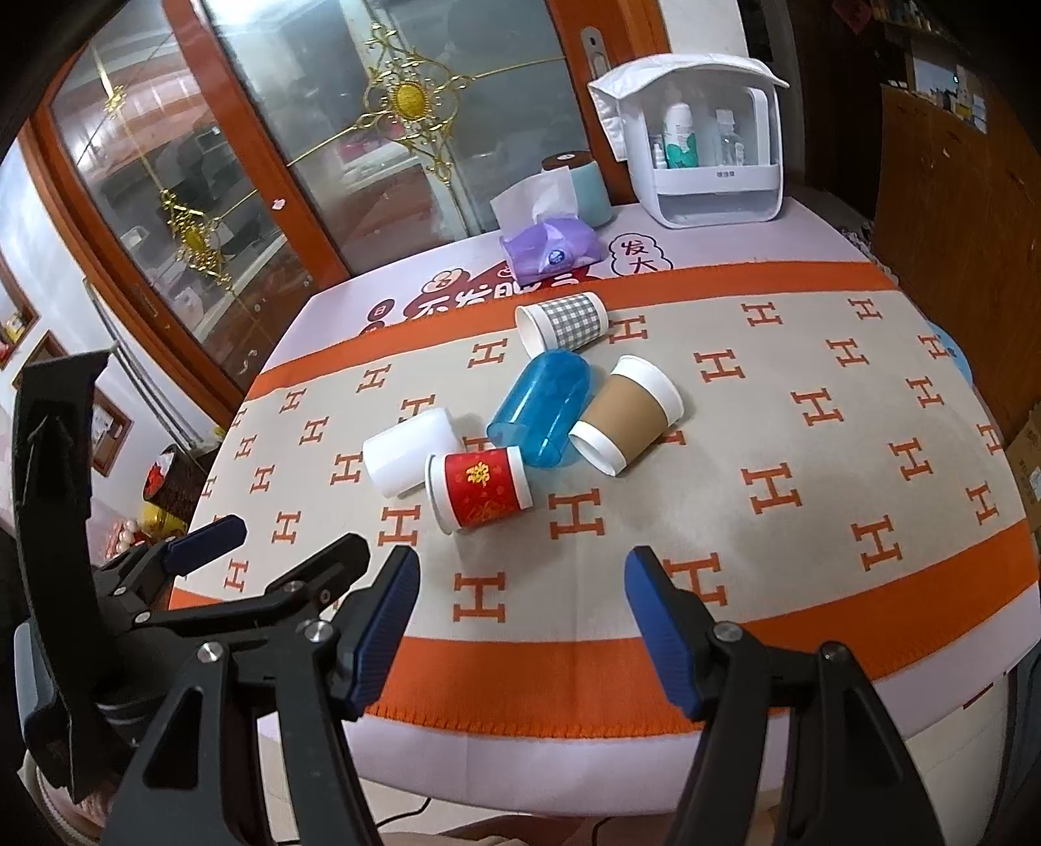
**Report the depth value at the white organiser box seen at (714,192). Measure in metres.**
I'd estimate 0.476 metres.

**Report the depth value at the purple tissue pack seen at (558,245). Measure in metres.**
I'd estimate 0.523 metres.

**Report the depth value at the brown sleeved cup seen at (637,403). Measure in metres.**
I'd estimate 0.309 metres.

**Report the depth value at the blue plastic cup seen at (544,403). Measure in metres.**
I'd estimate 0.340 metres.

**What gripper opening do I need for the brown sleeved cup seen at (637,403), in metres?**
I'd estimate 0.061 metres.

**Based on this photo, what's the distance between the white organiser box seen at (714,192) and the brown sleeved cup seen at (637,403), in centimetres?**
I'd say 45.2 centimetres.

